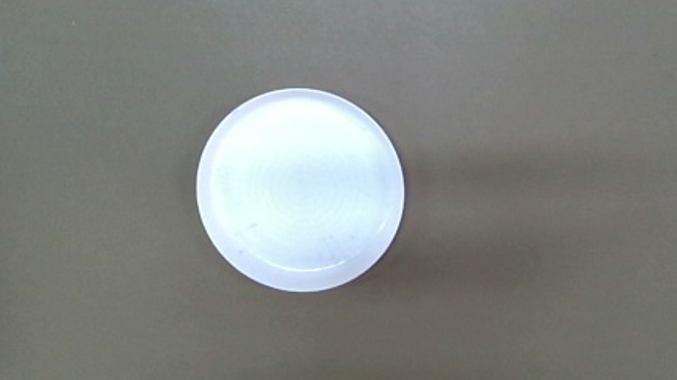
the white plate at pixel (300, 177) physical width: 18.2 cm.
